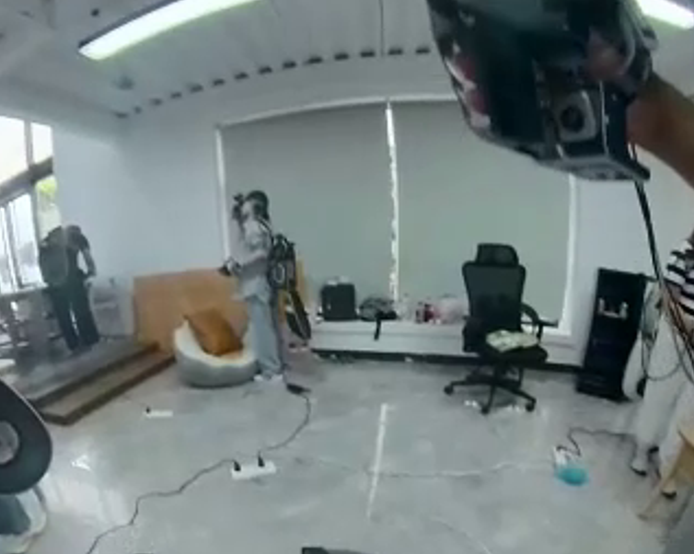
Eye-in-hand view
The distance between the lens and the point at 489,163 is 3.40 m.
In this image, the point at 364,228 is behind the point at 281,340 by roughly 0.75 m.
From the point at 281,340 to the point at 141,371 it is 1.39 m.
Of the pair the point at 141,371 and the point at 174,259, the one farther out is the point at 174,259.
The straight-line distance between the point at 364,228 and the point at 489,163 is 1.37 m.
The distance between the lens and the point at 38,185 is 3.59 m.
The point at 473,147 has a depth from the camera of 3.39 m.
Straight-line distance, the point at 174,259 to the point at 473,147: 3.28 m.
